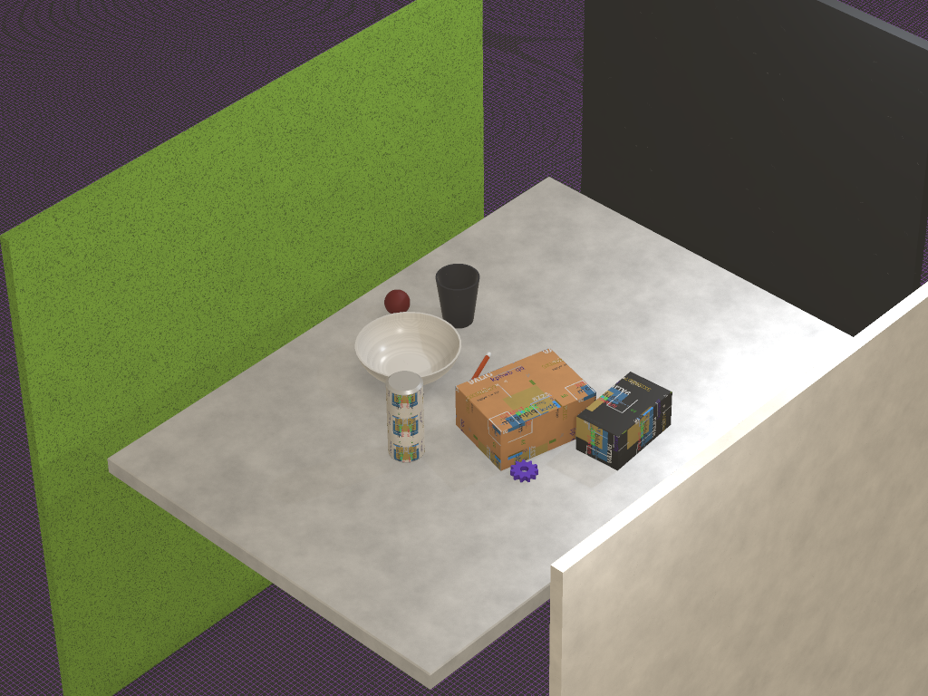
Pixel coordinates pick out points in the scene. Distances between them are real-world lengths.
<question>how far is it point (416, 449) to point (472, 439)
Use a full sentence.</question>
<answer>The distance of point (416, 449) from point (472, 439) is about 0.09 m.</answer>
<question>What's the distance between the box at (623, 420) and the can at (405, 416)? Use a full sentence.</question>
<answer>The straight-line distance between the box at (623, 420) and the can at (405, 416) is 0.31 m.</answer>
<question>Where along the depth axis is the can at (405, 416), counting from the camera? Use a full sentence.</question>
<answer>The photo places the can at (405, 416) at a depth of 4.09 m.</answer>
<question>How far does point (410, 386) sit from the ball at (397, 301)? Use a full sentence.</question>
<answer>The distance of the ball at (397, 301) from point (410, 386) is about 0.34 m.</answer>
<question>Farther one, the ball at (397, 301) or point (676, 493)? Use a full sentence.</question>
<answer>Comparing the ball at (397, 301) with point (676, 493), the object at greater depth is the ball at (397, 301).</answer>
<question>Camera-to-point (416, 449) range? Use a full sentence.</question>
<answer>The estimated depth of point (416, 449) from the camera is 4.13 m.</answer>
